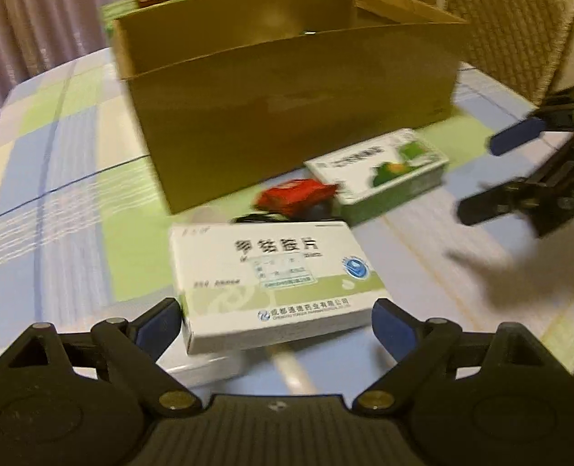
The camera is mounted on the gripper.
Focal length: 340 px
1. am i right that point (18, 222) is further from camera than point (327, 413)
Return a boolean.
true
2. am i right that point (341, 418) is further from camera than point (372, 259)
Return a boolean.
false
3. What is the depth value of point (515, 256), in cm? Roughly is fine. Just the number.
24
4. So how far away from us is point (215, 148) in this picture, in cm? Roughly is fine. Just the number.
25
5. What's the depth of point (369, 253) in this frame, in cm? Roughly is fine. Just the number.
25
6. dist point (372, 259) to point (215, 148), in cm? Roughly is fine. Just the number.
14
